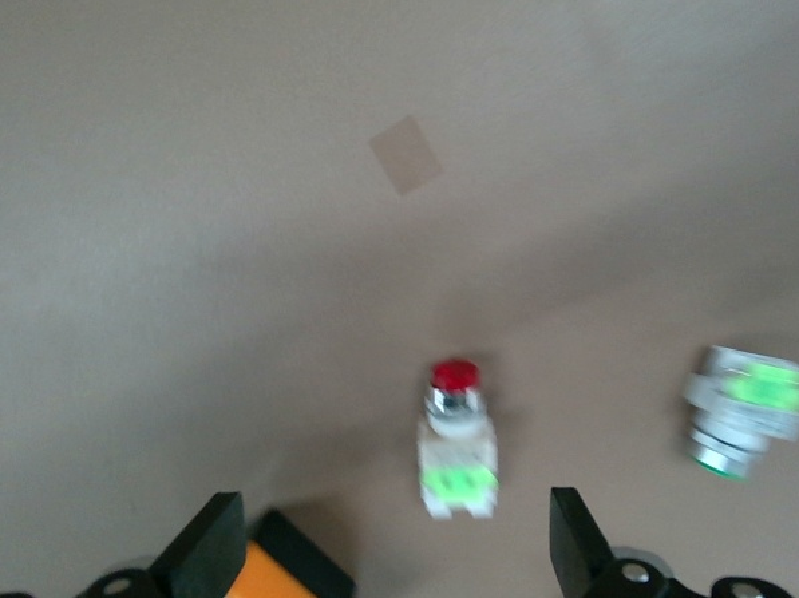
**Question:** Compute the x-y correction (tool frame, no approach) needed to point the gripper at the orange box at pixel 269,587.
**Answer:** Left by 7.0 centimetres / down by 8.6 centimetres

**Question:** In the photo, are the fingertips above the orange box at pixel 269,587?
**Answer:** Yes

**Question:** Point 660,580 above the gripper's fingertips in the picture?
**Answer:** No

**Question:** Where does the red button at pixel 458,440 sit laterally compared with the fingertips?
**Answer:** Right by 2.3 centimetres

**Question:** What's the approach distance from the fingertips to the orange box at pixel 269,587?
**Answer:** Approximately 8.3 centimetres

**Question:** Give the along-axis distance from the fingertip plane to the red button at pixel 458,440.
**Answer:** Approximately 8.9 centimetres

